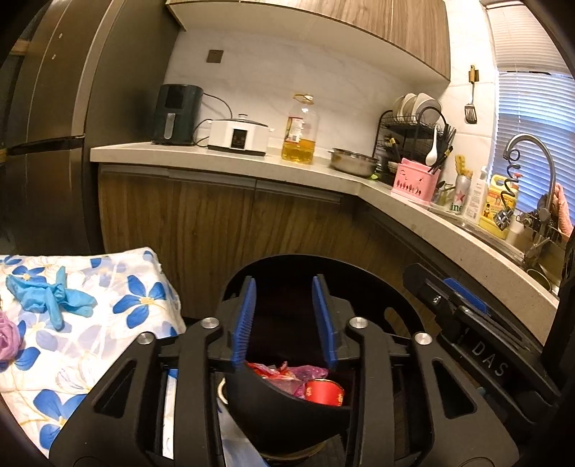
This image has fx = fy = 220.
(1) Between the spot at pixel 252,101 and the floral tabletop near 119,309, what's the distance, in centimeters?
Solution: 115
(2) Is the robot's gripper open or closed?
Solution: It is open.
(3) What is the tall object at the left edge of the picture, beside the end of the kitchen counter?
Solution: It is a dark refrigerator.
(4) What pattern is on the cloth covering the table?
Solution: Blue flowers on white.
(5) How much larger is the depth of the spot at pixel 137,83 than that of the spot at pixel 322,406, in centimeters?
Solution: 55
(6) Quick one: depth of the black bin near 288,406, in centimeters?
Solution: 11
(7) Is it the spot near 324,392 or the floral tabletop near 119,309 that's closer to the camera?
Solution: floral tabletop
